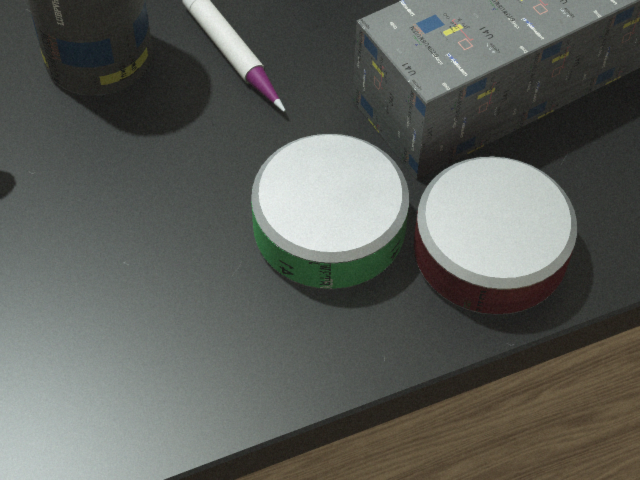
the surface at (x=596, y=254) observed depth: 68.0 cm
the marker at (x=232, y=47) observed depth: 74.3 cm
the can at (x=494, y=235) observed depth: 64.4 cm
